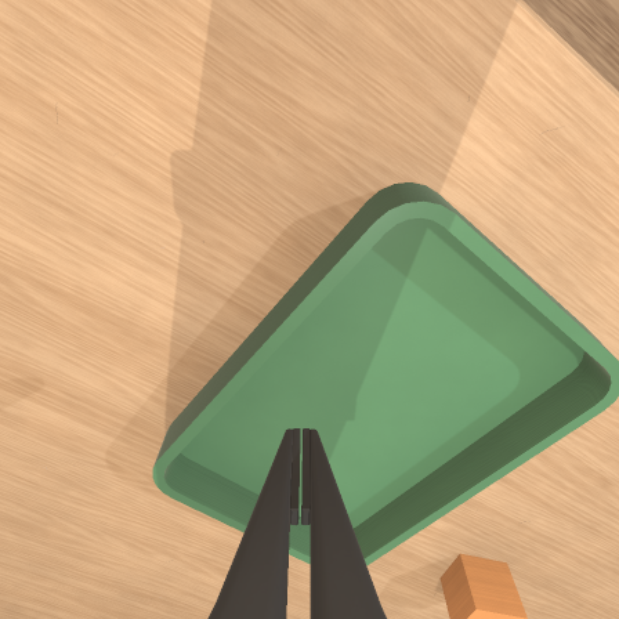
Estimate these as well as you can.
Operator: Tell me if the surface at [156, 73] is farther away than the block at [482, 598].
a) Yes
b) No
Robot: b
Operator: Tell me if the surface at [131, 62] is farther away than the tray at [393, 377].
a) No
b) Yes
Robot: a
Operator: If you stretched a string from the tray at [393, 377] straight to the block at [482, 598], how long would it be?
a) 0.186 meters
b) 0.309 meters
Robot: a
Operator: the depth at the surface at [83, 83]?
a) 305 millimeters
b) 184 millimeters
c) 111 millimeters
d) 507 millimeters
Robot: b
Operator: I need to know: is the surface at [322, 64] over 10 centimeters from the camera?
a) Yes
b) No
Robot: a
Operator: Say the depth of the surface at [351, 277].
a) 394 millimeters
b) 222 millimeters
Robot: b
